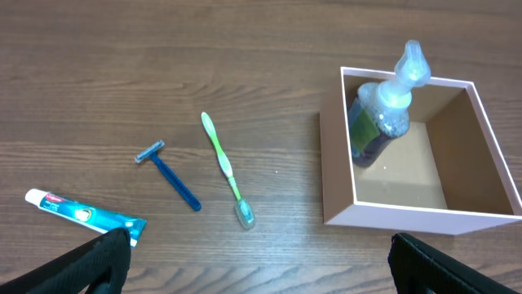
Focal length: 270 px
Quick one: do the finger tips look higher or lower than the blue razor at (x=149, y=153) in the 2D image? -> In the 2D image, the finger tips appear lower than the blue razor at (x=149, y=153).
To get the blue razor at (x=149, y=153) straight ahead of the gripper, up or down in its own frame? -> In the gripper's own frame, pointing straight at the blue razor at (x=149, y=153) requires the gripper to move down.
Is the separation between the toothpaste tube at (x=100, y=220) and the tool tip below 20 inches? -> Yes.
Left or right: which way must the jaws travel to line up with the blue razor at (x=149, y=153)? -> With respect to the fingers, the blue razor at (x=149, y=153) is located on the left.
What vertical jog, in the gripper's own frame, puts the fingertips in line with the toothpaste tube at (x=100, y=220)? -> The gripper's vertical error to the toothpaste tube at (x=100, y=220), expressed in its own frame, is 5.7 inches down.
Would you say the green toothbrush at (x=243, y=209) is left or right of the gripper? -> With respect to the fingers, the green toothbrush at (x=243, y=209) is located on the left.
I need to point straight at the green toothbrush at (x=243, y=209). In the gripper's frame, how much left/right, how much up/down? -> The sideways and vertical offset from the gripper's axis to the green toothbrush at (x=243, y=209) is 0.9 inches left and 5.6 inches down.
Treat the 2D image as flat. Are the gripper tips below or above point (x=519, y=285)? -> In the 2D image, the gripper tips are above point (x=519, y=285).
